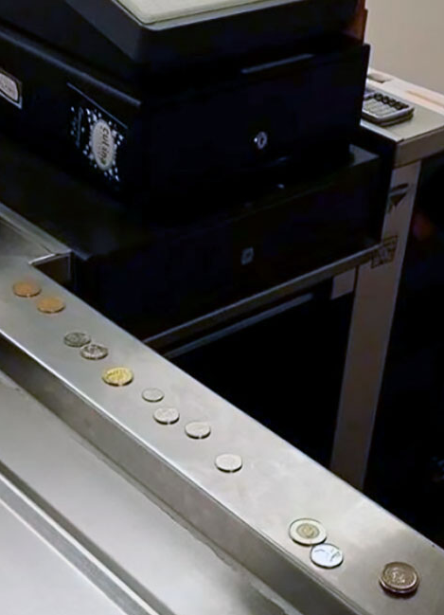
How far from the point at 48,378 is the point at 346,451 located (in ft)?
2.77

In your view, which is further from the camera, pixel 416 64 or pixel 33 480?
pixel 416 64

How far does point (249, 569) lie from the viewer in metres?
0.81

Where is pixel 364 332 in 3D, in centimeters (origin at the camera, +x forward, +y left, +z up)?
(161, -22, -4)

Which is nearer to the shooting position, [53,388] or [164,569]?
[164,569]

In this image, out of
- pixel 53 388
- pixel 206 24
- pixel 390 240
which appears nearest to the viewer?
pixel 53 388

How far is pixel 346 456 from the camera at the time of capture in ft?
5.62

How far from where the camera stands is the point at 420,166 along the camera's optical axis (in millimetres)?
1507

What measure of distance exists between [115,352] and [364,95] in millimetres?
729

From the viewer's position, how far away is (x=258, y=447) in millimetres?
872

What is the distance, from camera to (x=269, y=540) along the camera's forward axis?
0.78 m

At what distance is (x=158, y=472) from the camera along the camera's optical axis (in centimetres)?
87

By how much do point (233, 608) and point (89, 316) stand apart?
1.16 ft

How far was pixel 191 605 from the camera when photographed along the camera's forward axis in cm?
79

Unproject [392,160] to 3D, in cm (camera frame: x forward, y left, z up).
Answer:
(145, -23, 20)

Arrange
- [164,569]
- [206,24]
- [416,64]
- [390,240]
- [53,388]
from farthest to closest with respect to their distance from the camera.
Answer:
[416,64], [390,240], [206,24], [53,388], [164,569]

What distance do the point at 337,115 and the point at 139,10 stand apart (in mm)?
332

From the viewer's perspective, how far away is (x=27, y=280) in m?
1.09

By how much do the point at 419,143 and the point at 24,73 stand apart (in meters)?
0.54

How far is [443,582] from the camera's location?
2.48ft

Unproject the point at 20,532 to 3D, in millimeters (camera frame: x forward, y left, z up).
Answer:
(853, 162, -180)

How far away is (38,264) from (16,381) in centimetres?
16

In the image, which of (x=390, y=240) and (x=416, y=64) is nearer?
(x=390, y=240)
